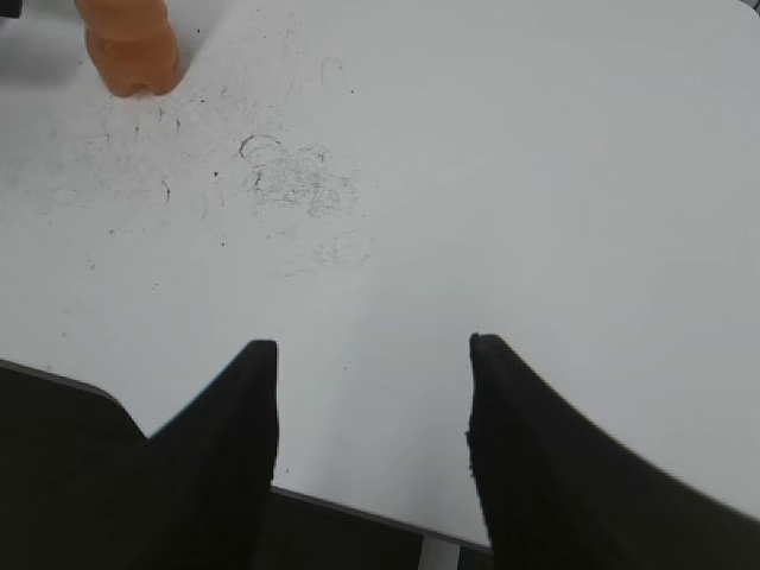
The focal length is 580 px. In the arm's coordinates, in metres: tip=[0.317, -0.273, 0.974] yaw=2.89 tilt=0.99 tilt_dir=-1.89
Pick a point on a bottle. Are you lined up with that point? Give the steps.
Bottle: pixel (131, 38)
Where the gripper would land if lowered straight down: (329, 529)
Error right in the image ~ -0.140 m
Error up in the image ~ 0.288 m
Image right, in the arm's axes = (cos(yaw), sin(yaw)) = (cos(2.89), sin(2.89)) = (-0.969, 0.249)
Image up, in the arm's axes = (-sin(yaw), cos(yaw)) = (-0.249, -0.969)
Move = error right * image right + error up * image up = -0.140 * (-0.969, 0.249) + 0.288 * (-0.249, -0.969) = (0.064, -0.314) m
Target = tip + move = (0.317, -0.273) + (0.064, -0.314) = (0.381, -0.587) m
Distance to move = sqrt(0.064**2 + (-0.314)**2) = 0.320 m
Lined up (within 0.02 m)? 0.320 >= 0.02, so no
